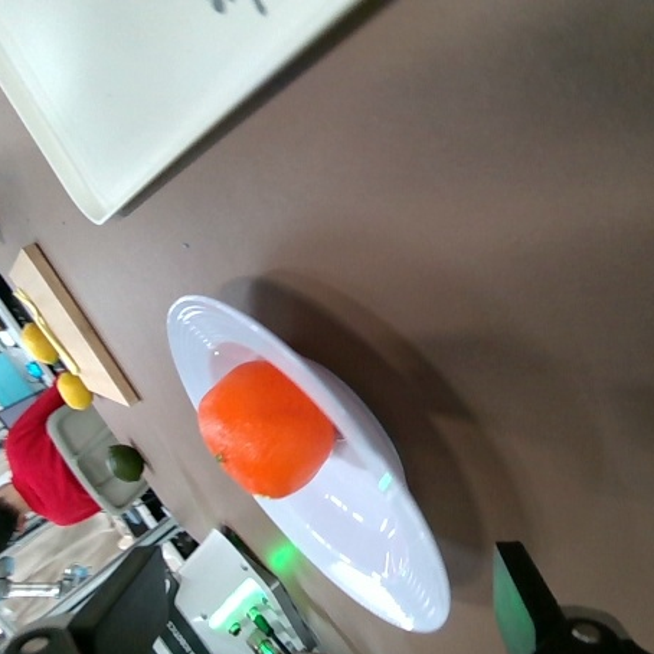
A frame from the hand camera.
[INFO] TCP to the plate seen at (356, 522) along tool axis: 17.6 centimetres
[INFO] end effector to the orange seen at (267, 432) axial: 10.2 centimetres
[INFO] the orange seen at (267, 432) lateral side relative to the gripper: left
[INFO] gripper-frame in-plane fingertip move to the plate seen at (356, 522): 0.5 centimetres right and 7.0 centimetres down
